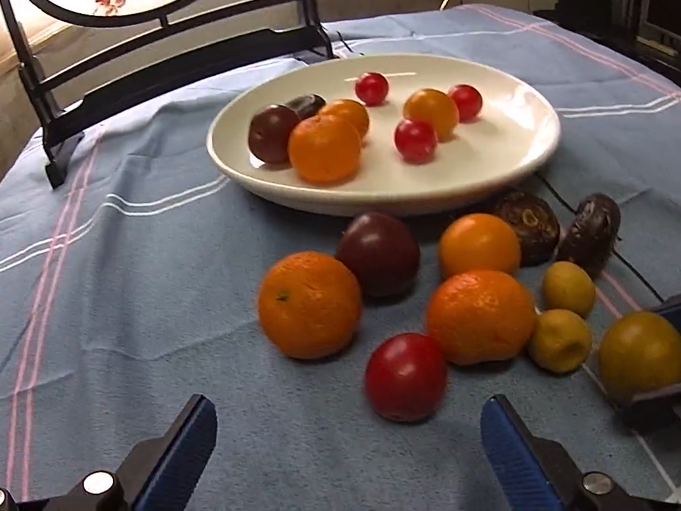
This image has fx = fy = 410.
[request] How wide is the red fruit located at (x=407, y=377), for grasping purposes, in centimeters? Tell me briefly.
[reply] The red fruit located at (x=407, y=377) measures 3.0 centimeters across.
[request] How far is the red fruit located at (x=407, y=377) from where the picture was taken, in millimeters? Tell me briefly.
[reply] The red fruit located at (x=407, y=377) lies at roughly 137 millimeters from the camera.
